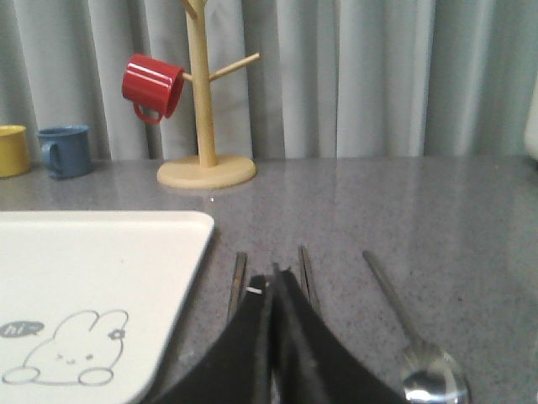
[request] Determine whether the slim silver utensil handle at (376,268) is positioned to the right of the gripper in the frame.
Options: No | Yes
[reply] Yes
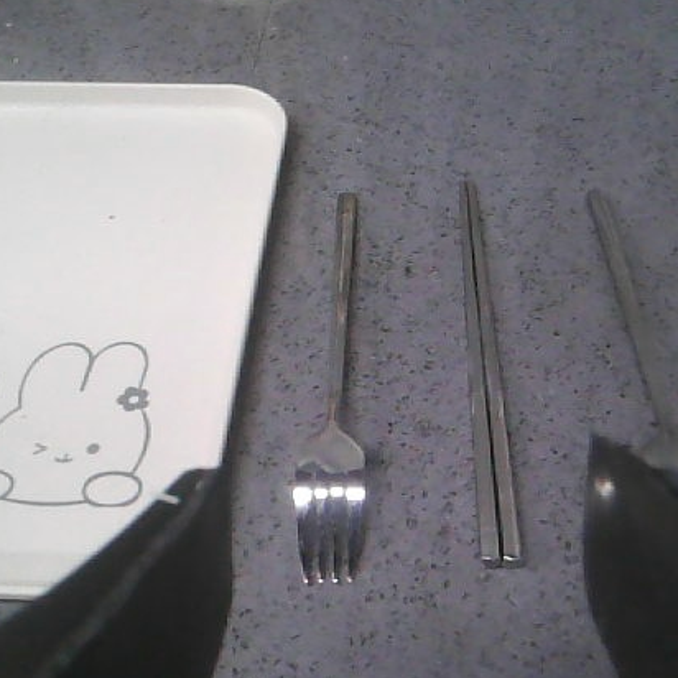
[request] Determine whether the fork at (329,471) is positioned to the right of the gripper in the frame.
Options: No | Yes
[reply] No
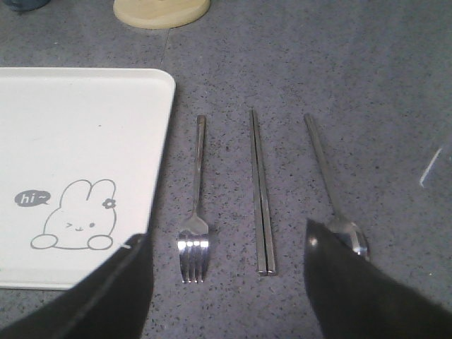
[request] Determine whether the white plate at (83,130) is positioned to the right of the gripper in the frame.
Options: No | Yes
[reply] No
